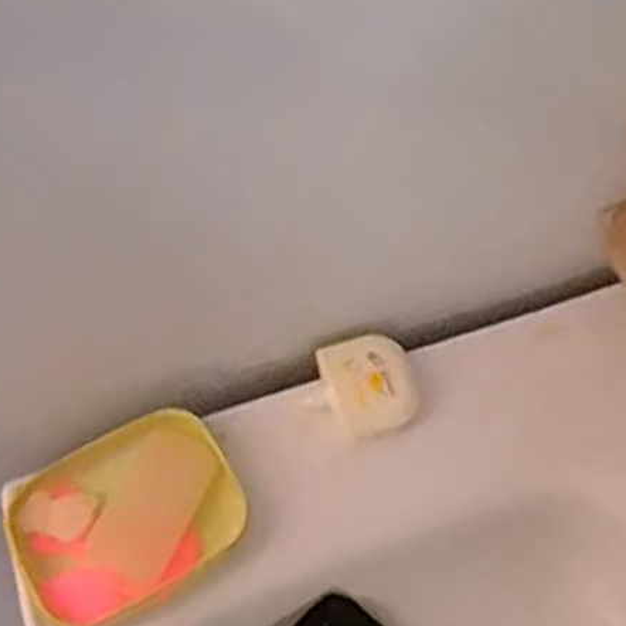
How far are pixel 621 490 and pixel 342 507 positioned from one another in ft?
0.56

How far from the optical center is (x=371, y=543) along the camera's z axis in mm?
593

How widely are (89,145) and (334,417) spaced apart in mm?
268

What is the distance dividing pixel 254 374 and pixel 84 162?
238mm

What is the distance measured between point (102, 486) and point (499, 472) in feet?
0.80

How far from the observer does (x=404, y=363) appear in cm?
60.6

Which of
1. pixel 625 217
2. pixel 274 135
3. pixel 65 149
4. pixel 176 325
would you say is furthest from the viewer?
pixel 625 217

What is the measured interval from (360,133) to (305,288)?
3.94 inches

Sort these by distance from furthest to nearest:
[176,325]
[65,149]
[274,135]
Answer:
1. [176,325]
2. [274,135]
3. [65,149]

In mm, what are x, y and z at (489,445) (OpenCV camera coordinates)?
(107, 80, 602)

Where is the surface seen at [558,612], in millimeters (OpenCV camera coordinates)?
(151, 185, 626)

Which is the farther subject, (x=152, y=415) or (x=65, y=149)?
(x=152, y=415)

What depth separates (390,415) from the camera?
59.7cm

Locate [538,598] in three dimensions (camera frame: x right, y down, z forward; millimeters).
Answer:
(140, 177, 627)

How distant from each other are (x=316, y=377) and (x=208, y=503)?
0.11m

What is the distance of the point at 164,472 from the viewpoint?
57.3 cm

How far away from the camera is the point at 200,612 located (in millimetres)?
561

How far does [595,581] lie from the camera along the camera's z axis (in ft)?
2.03

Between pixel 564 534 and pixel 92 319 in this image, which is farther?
pixel 564 534

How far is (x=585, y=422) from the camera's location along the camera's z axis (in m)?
0.60

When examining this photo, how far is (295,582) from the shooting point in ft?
1.91

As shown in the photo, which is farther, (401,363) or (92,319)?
(401,363)

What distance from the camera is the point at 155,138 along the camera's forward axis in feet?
1.40
